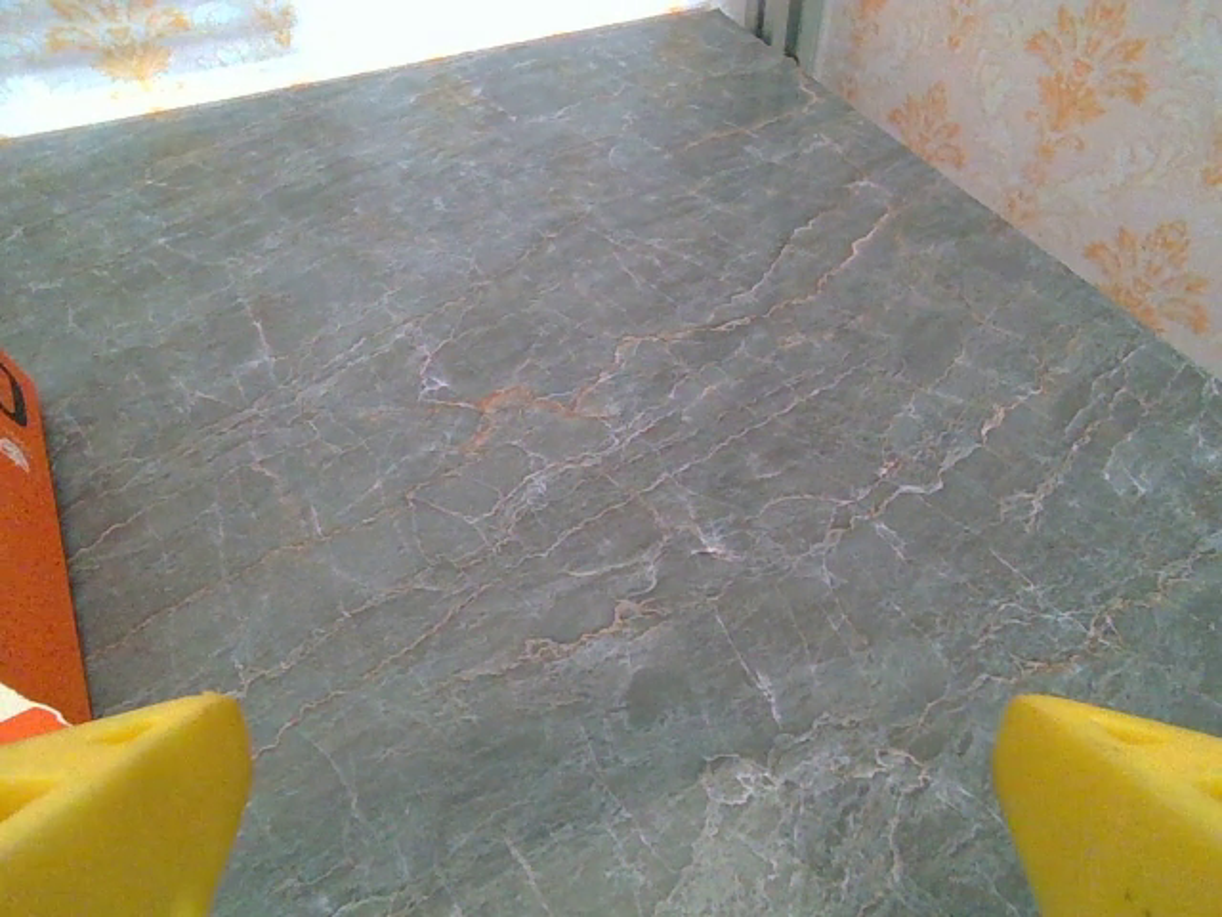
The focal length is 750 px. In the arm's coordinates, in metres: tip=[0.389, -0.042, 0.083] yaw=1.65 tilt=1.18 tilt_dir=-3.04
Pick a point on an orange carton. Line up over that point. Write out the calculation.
Orange carton: at (29, 554)
Going straight down, the gripper lands at: (642, 869)
Gap right in the image ≈ -0.144 m
Gap up in the image ≈ 0.064 m
Image right, in the arm's axes = (cos(yaw), sin(yaw)) = (cos(1.65), sin(1.65)) = (-0.079, 0.997)
Image up, in the arm's axes = (-sin(yaw), cos(yaw)) = (-0.997, -0.079)
Move = gap right × image right + gap up × image up = -0.144 × (-0.079, 0.997) + 0.064 × (-0.997, -0.079) = (-0.052, -0.149) m
New position = tip + move = (0.389, -0.042) + (-0.052, -0.149) = (0.337, -0.191) m
Length of the move = √((-0.052)² + (-0.149)²) = 0.158 m
Lined up before moving (within 0.02 m)? 0.158 ≥ 0.02, so no
